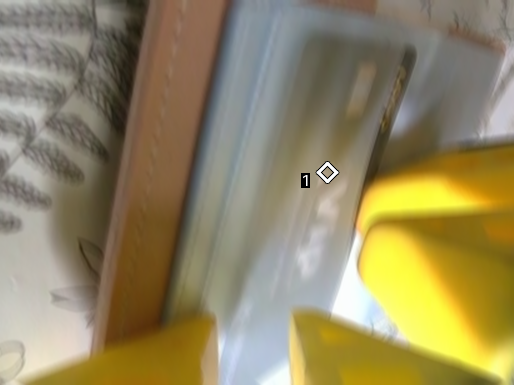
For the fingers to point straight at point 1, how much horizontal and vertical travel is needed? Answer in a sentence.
Move 1.7 cm to the right and 2.0 cm up to align with point 1.

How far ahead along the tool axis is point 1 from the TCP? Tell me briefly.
Close to 3.0 cm.

